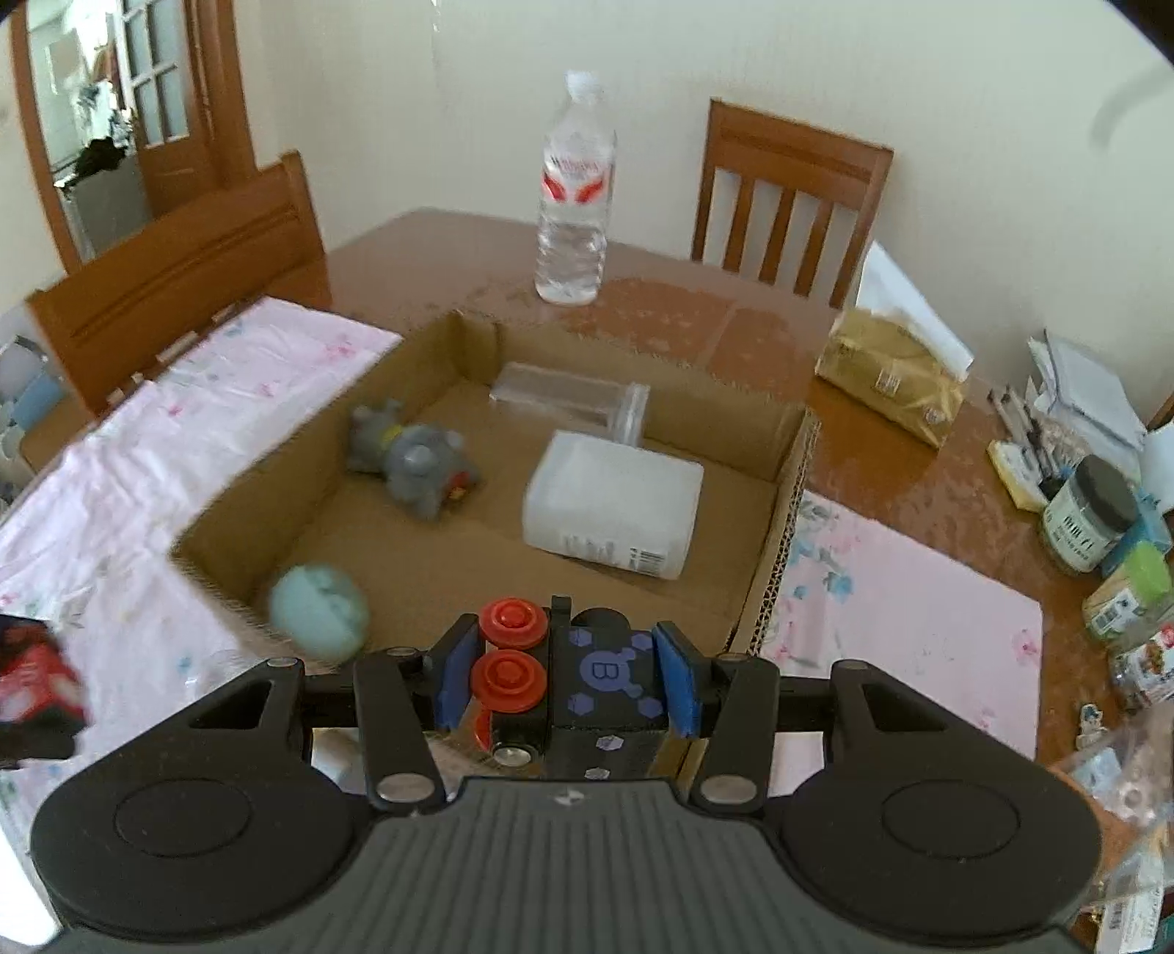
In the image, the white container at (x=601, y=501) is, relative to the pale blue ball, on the right.
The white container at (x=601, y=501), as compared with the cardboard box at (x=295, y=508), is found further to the right in the image.
